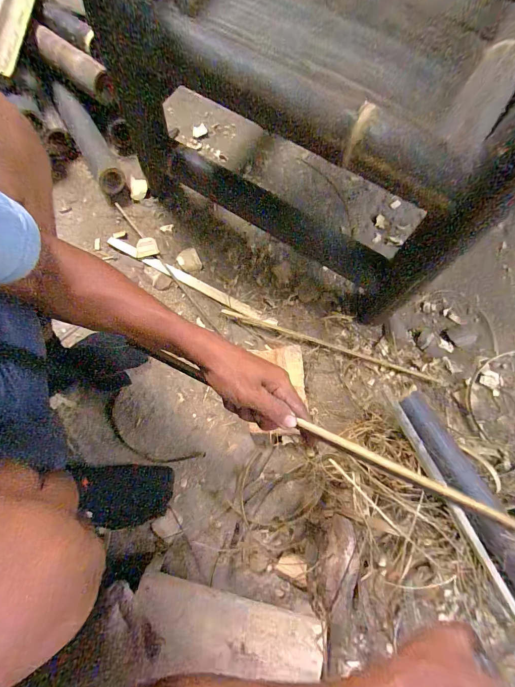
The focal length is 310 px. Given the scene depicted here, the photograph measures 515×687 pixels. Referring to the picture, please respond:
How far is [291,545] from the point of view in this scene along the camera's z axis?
0.531m

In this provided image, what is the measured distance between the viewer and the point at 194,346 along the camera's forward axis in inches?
13.17

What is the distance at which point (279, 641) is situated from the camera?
1.377 ft

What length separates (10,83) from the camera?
0.671 m

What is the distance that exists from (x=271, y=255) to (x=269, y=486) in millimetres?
491

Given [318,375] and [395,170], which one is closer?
[395,170]

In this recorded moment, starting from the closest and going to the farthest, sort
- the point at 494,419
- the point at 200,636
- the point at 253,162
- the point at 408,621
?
the point at 200,636 < the point at 408,621 < the point at 494,419 < the point at 253,162

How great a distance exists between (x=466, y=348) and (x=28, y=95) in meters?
1.120

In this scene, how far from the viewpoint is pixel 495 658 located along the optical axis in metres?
0.501

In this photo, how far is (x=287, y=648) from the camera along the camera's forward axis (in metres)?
0.417

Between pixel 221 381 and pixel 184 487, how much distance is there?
1.071ft

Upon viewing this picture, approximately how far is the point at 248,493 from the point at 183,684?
0.994 feet

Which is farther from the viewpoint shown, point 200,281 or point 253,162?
point 253,162

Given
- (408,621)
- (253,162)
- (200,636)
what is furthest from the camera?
(253,162)

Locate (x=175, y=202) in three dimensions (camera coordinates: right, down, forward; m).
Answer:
(-0.194, -0.322, 0.713)

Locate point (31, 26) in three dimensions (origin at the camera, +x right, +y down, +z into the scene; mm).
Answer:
(-490, -677, 652)

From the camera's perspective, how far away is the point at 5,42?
60.5 cm

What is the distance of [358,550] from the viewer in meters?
0.496

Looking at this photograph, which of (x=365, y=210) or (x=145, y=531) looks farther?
(x=365, y=210)

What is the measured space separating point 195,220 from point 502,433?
765 millimetres

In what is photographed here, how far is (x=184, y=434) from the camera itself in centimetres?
58.2

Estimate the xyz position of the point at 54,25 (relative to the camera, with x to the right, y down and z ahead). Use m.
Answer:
(-0.443, -0.684, 0.661)

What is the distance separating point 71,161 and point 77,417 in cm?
61.2
